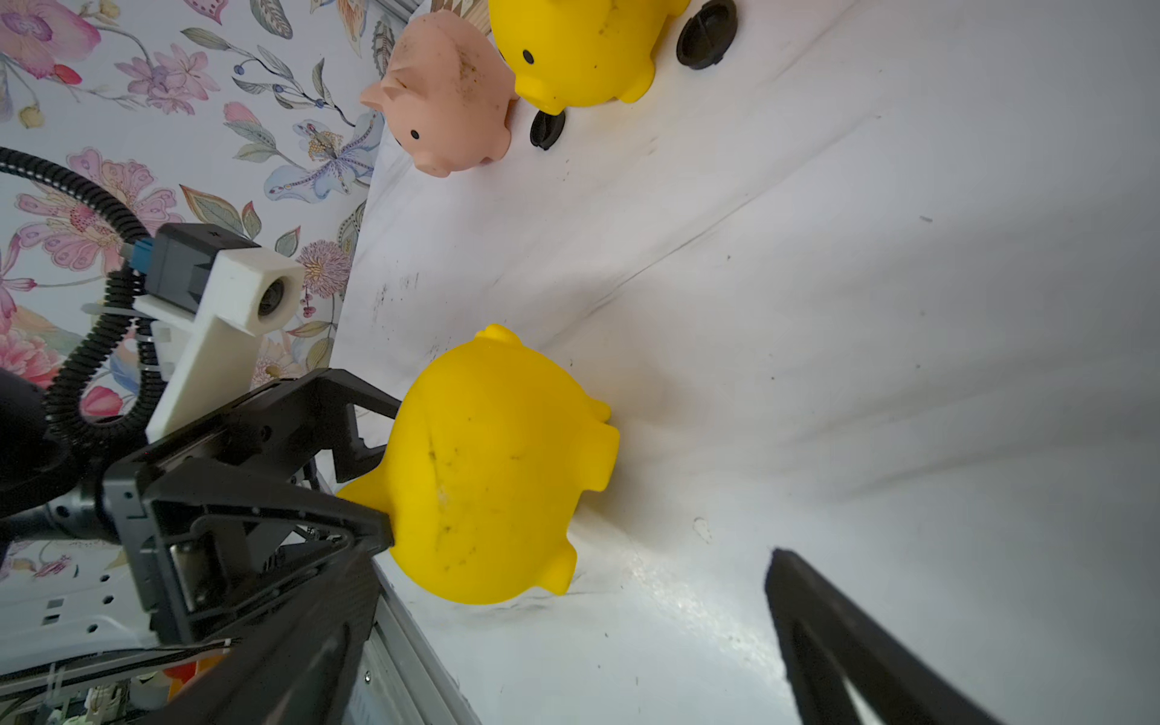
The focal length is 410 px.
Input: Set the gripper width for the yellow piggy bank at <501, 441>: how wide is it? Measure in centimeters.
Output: 8.4 centimeters
